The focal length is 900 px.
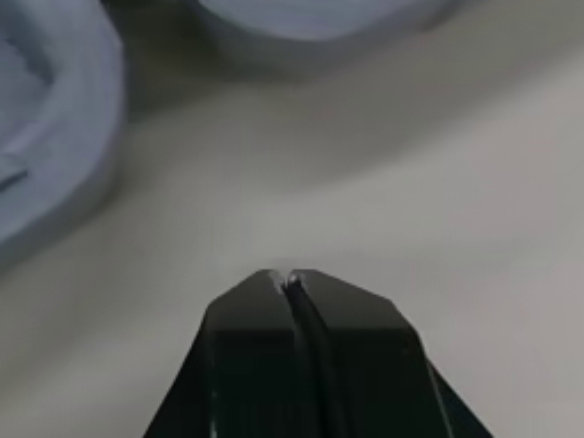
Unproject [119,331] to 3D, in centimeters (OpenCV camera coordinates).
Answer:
(-2.0, 1.3, 10.1)

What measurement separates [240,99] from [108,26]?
0.024 meters

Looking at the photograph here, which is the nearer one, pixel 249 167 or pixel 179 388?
pixel 179 388

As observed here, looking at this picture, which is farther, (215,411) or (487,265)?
(487,265)

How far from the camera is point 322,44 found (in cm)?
8.5

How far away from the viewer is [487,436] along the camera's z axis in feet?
0.236

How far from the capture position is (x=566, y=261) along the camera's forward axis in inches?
4.15

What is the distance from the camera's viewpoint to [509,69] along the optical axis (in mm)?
111

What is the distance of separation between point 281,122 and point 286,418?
0.048 meters

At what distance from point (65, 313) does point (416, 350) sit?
0.152ft

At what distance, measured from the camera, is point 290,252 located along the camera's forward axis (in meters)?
0.103

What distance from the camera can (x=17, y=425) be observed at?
99 millimetres

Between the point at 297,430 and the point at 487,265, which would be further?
the point at 487,265

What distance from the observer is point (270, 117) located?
10.7cm

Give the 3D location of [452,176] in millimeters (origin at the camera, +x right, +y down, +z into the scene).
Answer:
(19, -5, 107)

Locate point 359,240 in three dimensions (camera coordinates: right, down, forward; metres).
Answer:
(0.007, 0.003, 0.104)

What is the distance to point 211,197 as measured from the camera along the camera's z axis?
10.4cm

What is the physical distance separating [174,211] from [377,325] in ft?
0.119

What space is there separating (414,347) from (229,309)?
1.6 cm

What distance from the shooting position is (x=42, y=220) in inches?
3.17
